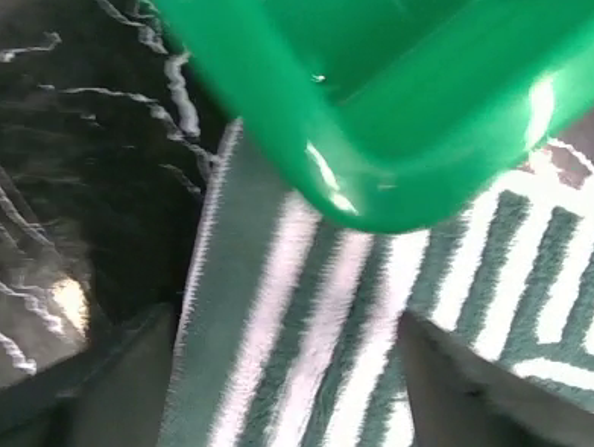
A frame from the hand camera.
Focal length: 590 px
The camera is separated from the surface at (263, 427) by 16.1 cm.
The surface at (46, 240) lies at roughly 14.2 cm from the camera.
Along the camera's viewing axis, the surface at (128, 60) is 13.7 cm out.
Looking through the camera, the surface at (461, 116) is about 9.0 cm away.
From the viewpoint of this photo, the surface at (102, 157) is 14.0 cm away.
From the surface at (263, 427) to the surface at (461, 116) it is 10.7 cm.
